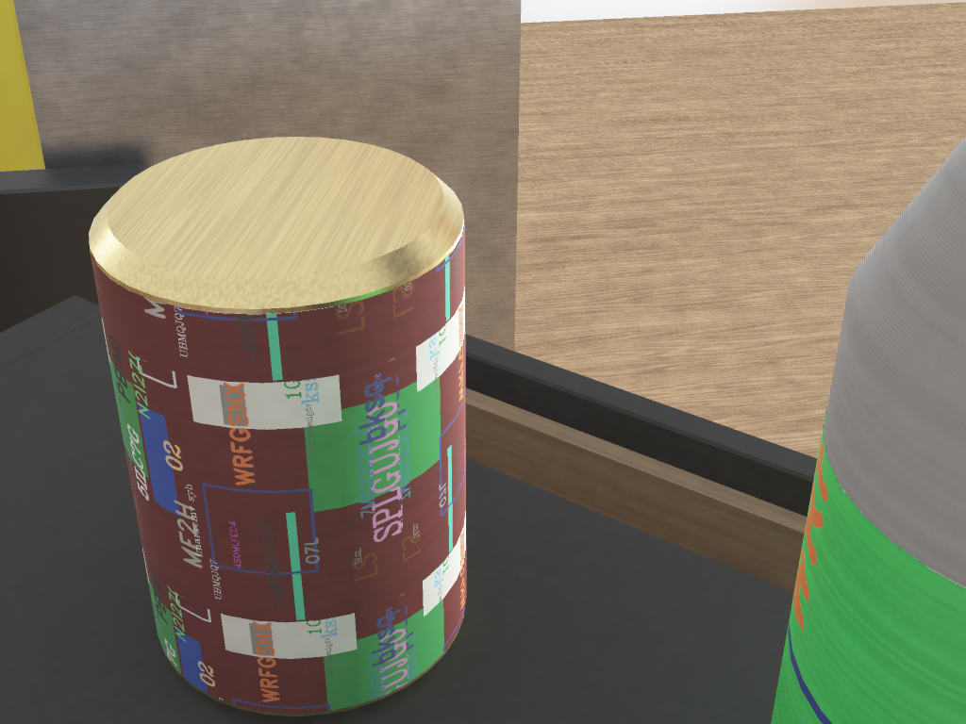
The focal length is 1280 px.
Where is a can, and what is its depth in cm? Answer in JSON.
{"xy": [292, 414], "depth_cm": 23.8}
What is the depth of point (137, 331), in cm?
23.7
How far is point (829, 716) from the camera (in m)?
0.172
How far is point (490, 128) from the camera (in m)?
1.822
